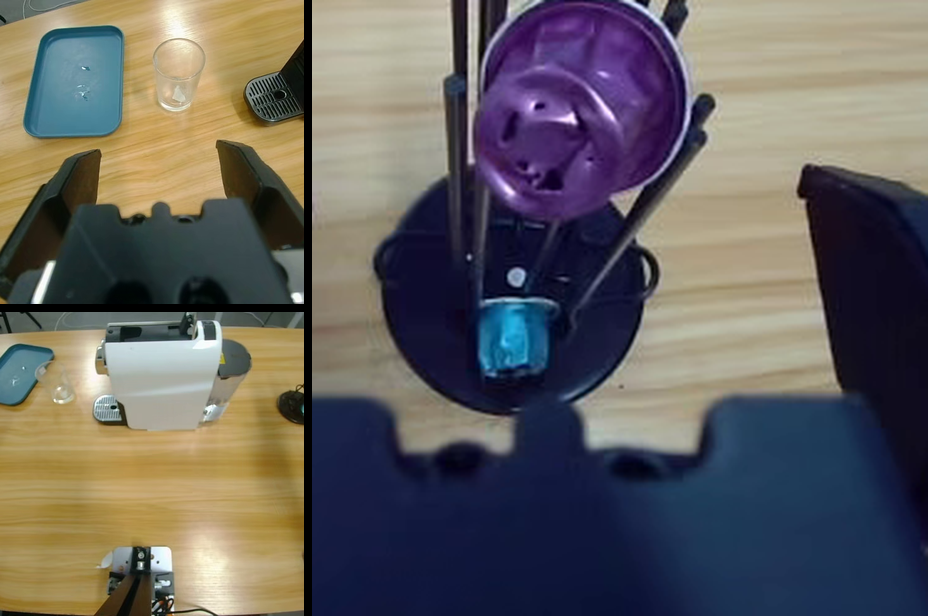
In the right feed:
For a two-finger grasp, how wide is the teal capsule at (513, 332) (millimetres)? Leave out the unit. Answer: 24
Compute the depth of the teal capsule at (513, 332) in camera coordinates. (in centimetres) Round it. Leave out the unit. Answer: 24
